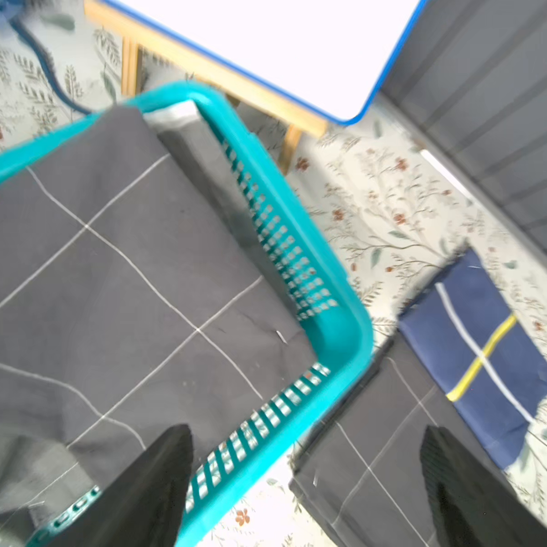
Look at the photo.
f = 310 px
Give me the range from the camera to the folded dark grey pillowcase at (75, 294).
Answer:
It's about 20.9 centimeters away.
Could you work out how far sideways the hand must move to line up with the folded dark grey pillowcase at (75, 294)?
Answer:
Roughly 16.2 centimeters to the left for the folded dark grey pillowcase at (75, 294).
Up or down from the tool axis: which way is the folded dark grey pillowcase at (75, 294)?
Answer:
In the gripper's own frame, the vertical direction toward the folded dark grey pillowcase at (75, 294) is down.
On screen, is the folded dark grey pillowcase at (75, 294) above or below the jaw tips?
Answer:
The folded dark grey pillowcase at (75, 294) appears above the jaw tips in the 2D image.
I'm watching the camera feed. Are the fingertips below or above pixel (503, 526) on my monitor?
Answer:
In the image, the fingertips are above pixel (503, 526).
